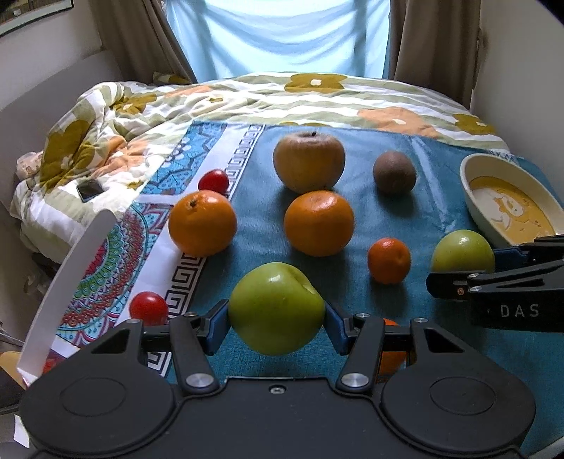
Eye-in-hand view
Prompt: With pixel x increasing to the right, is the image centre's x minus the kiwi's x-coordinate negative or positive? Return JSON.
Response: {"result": "negative"}

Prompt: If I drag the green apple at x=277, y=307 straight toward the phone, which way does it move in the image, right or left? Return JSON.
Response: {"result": "left"}

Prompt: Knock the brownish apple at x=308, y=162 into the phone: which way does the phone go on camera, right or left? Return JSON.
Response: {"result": "left"}

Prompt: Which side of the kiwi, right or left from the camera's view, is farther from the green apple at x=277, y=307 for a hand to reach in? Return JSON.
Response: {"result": "right"}

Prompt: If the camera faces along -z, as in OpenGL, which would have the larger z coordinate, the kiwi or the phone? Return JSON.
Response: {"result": "the kiwi"}

